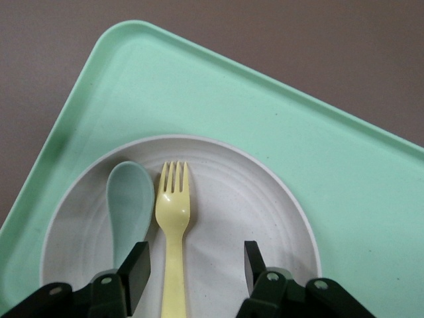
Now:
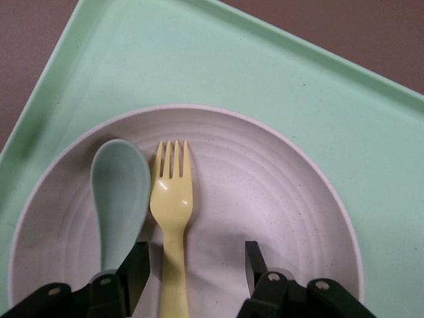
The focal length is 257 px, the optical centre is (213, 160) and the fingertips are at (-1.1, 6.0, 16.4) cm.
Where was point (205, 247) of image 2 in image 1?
[199, 249]
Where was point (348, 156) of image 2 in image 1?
[313, 174]
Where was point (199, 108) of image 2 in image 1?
[192, 137]
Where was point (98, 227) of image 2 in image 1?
[111, 230]
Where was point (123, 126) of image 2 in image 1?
[132, 150]
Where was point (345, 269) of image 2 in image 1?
[309, 271]
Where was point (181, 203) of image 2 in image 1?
[181, 212]
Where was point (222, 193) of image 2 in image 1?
[213, 205]
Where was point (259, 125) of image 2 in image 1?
[242, 154]
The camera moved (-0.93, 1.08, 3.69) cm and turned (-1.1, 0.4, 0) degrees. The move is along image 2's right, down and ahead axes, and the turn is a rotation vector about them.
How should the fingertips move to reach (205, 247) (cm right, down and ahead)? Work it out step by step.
In image 1: (199, 249)
Lens distortion: small
With the camera's turn undone = (199, 249) rotated by (1.1, -0.4, 0) degrees = (197, 244)
Disparity in x = 197 - 205 = -8 px, too small to triangulate
Depth by eye ≈ 16.5 cm
Right of the camera = (x - centre x) * depth / focal length = (205 - 213) * 16.5 / 257 = -0.5 cm
Down from the camera = (y - centre y) * depth / focal length = (247 - 160) * 16.5 / 257 = 5.6 cm
From the fingertips = (right, down, depth) - fingertips = (-0.5, 5.6, 16.5) - (-1.1, 6.0, 16.4) = (0.6, -0.4, 0.1) cm
Between the fingers? yes
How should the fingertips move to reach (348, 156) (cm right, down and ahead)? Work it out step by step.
In image 1: (313, 174)
Lens distortion: small
With the camera's turn undone = (313, 174) rotated by (1.1, -0.4, 0) degrees = (311, 169)
Disparity in x = 311 - 348 = -37 px
Pixels from centre = 311 - 213 = 98 px
Depth = (focal length * move right - pixels from centre * move ahead) / disparity = (257 * (-0.93) - 98 * 3.69) / (-37) = (-239.01 - 361.62) / (-37) = -600.63 / (-37) = 16.2 cm
Right of the camera = (x - centre x) * depth / focal length = (348 - 213) * 16.2 / 257 = 8.5 cm
Down from the camera = (y - centre y) * depth / focal length = (156 - 160) * 16.2 / 257 = -0.3 cm
From the fingertips = (right, down, depth) - fingertips = (8.5, -0.3, 16.2) - (-1.1, 6.0, 16.4) = (9.6, -6.3, -0.2) cm
Between the fingers? no
